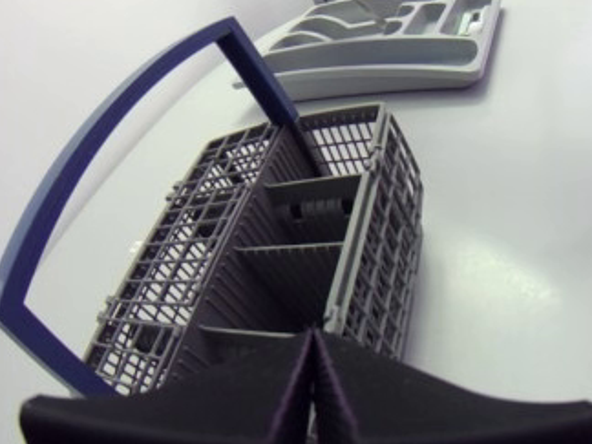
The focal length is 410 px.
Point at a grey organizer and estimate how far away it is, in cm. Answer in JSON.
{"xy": [278, 254], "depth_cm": 21.9}
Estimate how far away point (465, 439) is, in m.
0.041
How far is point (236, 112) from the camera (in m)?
0.647
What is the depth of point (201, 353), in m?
0.192
